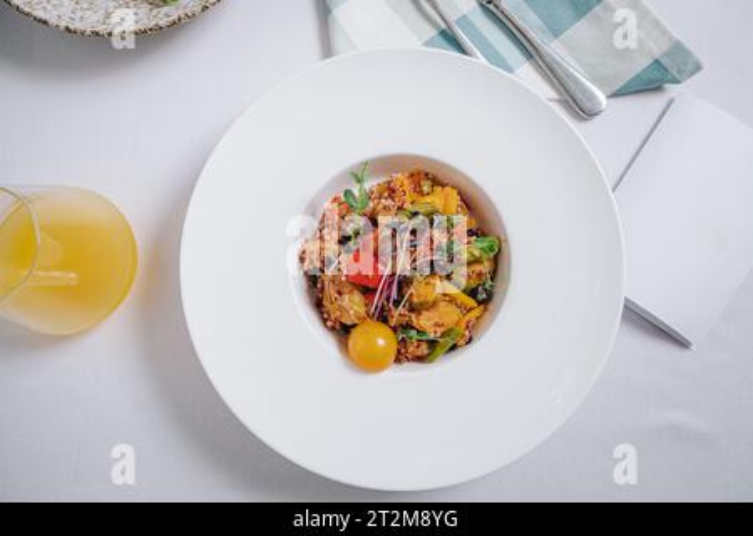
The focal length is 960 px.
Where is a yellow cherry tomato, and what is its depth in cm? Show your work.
Location: (372, 345)
Endpoints: (363, 322), (382, 369)
Apparent span = √((382 - 363)² + (369 - 322)²) = 51 px
Real span ≈ 3.1 cm
Depth = focal length · real span / apparent span = 960 · 3.1 / 51 = 58.4 cm
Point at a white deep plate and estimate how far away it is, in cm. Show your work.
Location: (288, 329)
Endpoints: (184, 238), (619, 302)
Apparent span = √((619 - 184)² + (302 - 238)²) = 440 px
Real span ≈ 27.2 cm
Depth = focal length · real span / apparent span = 960 · 27.2 / 440 = 59.3 cm
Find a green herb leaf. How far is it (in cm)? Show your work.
Location: (362, 191)
Endpoints: (355, 211), (363, 163)
Apparent span = √((363 - 355)² + (211 - 163)²) = 49 px
Real span ≈ 3.1 cm
Depth = focal length · real span / apparent span = 960 · 3.1 / 49 = 60.7 cm
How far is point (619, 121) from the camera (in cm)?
64.4
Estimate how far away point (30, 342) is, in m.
0.65
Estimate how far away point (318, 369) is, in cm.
59.2
